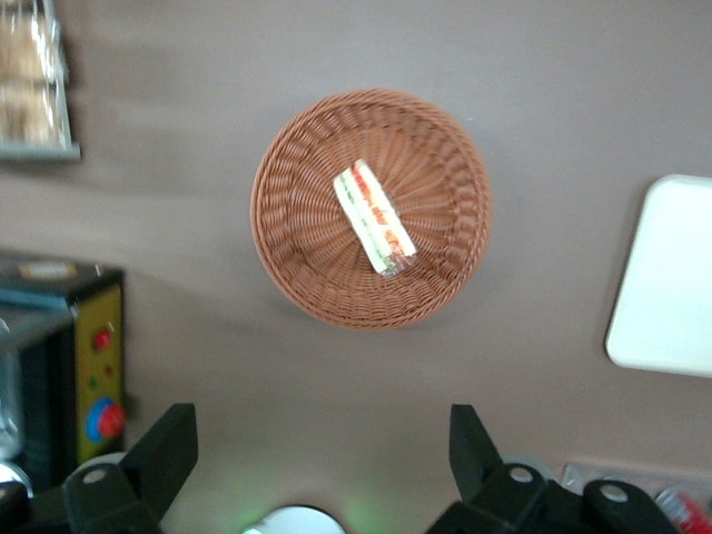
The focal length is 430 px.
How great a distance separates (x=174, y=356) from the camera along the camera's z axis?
0.642 m

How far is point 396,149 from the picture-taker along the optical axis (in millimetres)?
548

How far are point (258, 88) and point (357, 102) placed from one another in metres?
0.140

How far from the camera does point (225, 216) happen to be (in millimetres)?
587

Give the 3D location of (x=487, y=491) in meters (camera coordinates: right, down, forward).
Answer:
(0.030, 0.050, 0.099)

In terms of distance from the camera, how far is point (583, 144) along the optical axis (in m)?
0.548

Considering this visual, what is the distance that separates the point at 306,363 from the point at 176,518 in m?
0.368

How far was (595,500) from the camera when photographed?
3.68 inches

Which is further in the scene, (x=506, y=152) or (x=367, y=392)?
(x=367, y=392)

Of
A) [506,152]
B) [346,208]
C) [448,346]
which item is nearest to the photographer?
[346,208]

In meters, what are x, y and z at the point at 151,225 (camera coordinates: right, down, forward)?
(-0.286, -0.066, 0.593)

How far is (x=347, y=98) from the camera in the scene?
496 mm

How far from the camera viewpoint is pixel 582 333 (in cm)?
61.2

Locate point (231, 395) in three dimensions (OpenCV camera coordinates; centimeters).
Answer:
(-19.4, 18.7, 65.5)

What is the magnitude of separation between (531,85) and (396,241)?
27.0 cm

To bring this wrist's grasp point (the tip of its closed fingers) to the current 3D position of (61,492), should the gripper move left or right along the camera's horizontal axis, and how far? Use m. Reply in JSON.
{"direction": "left", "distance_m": 0.058}

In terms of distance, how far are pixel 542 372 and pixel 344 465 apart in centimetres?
33.6

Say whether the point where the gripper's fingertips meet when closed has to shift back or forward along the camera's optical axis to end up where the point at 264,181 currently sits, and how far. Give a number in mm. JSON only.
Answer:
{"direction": "forward", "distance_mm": 359}

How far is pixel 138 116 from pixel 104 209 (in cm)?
13.7

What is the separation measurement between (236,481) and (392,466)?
253 mm

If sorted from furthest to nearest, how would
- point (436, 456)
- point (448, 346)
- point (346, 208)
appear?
point (436, 456) > point (448, 346) > point (346, 208)

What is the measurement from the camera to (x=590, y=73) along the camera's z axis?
1.729 ft

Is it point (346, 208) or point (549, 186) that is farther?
point (549, 186)

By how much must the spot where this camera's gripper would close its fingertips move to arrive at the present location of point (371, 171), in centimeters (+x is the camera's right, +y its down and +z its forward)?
(2.7, -18.2, 38.9)

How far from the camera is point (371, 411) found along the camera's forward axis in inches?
25.76

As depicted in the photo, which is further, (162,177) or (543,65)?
(162,177)

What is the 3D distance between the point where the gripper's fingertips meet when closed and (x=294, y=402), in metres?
0.519
